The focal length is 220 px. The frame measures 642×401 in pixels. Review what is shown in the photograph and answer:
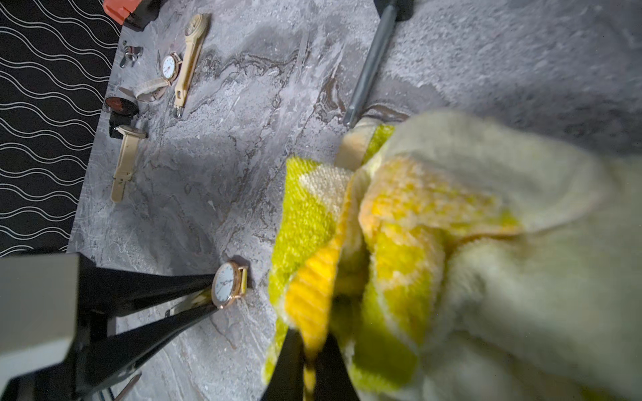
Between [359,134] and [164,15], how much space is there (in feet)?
1.430

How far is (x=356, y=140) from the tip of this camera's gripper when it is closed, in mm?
90

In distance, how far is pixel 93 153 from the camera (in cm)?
50.4

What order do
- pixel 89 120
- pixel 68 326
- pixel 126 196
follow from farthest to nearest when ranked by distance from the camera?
pixel 89 120
pixel 126 196
pixel 68 326

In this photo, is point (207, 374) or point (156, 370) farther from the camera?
point (156, 370)

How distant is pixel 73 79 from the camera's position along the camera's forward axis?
0.528 meters

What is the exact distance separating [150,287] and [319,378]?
0.152m

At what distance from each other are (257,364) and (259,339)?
0.015 m

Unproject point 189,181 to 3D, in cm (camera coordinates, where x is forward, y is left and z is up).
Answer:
(24.3, 13.2, 1.5)

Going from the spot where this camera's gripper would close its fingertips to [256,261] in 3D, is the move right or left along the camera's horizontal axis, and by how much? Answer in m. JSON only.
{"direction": "left", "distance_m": 0.042}

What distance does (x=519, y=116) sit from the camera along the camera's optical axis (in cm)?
9.5

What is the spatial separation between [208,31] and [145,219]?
23.2 cm

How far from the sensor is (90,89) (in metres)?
0.554

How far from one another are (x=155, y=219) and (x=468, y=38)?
0.329m

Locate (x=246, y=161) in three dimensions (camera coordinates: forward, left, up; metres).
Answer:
(0.194, 0.056, 0.028)

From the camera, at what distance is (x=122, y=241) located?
1.061ft

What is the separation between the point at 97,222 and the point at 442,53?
554 millimetres

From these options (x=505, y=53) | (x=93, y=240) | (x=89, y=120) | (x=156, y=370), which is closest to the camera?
(x=505, y=53)

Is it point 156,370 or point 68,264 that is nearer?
point 68,264

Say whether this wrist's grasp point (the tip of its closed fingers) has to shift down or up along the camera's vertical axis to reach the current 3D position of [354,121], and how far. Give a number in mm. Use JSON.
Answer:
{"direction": "up", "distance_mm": 91}

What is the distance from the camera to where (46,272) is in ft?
0.271

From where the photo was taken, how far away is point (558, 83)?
0.090m

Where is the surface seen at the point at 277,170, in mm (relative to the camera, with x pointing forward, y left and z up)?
(172, 26, 18)

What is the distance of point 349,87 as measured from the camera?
146 mm

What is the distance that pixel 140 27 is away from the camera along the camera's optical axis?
16.35 inches

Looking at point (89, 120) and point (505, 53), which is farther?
point (89, 120)

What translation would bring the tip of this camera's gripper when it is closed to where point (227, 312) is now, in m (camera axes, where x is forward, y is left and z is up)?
(0.083, 0.067, -0.036)
